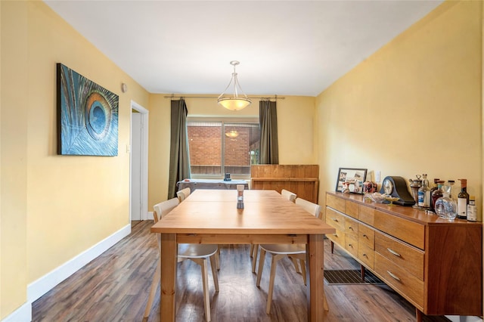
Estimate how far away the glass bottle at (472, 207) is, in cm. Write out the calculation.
Edge pixels: (472, 196), (472, 221)
True size ≈ 17.0 cm
Size in the image = 221 − 196 = 25 px
Focal length ≈ 240 px
Distance from the camera = focal length × true size ÷ size in the image = 240 × 17.0 ÷ 25 = 163.2 cm
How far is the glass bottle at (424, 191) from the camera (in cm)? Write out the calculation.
Edge pixels: (424, 173), (423, 208)
True size ≈ 29.7 cm
Size in the image = √((424 − 423)² + (208 − 173)²) = 35 px
Distance from the camera = focal length × true size ÷ size in the image = 240 × 29.7 ÷ 35 = 203.7 cm
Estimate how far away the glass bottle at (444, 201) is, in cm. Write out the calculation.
Edge pixels: (445, 185), (445, 219)
True size ≈ 25.0 cm
Size in the image = 219 − 185 = 34 px
Distance from the camera = focal length × true size ÷ size in the image = 240 × 25.0 ÷ 34 = 176.5 cm
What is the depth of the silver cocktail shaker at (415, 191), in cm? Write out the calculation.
Edge pixels: (414, 178), (419, 207)
True size ≈ 26.5 cm
Size in the image = √((419 − 414)² + (207 − 178)²) = 29 px
Distance from the camera = focal length × true size ÷ size in the image = 240 × 26.5 ÷ 29 = 219.3 cm
